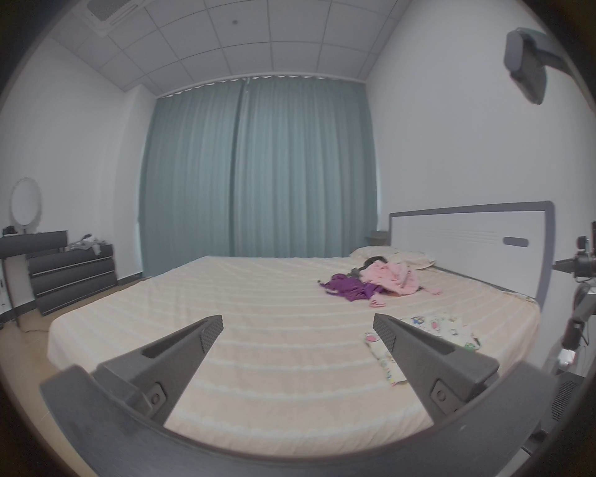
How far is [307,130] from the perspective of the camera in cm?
173.0

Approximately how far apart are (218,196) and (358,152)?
5.773 feet

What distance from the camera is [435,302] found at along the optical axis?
0.528 meters

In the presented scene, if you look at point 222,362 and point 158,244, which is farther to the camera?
point 158,244

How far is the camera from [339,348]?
0.361 metres

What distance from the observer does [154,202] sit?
165.7cm

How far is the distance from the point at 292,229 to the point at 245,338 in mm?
1444

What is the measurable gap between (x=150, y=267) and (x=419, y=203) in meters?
3.171

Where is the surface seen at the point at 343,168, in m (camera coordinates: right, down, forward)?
(0.557, -0.833, 1.793)

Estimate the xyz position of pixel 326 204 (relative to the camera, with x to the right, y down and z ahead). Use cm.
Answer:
(33.8, -38.5, 180.3)

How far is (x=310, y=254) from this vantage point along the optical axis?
5.963 feet

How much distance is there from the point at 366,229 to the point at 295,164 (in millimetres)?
1158

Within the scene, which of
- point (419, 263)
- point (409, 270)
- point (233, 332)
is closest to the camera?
point (233, 332)

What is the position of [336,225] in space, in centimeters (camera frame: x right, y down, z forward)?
(44.6, -14.6, 181.9)

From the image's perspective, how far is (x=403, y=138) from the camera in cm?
123.1

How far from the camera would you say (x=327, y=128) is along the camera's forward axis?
174.1 centimetres

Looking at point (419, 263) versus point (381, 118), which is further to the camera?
point (381, 118)

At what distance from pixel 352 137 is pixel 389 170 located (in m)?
0.657

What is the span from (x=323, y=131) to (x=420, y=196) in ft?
4.401

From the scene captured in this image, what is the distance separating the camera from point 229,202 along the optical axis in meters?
1.726

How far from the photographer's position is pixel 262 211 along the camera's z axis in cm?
176.0

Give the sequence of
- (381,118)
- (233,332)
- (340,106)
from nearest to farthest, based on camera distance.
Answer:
(233,332)
(381,118)
(340,106)

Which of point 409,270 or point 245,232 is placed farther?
point 245,232
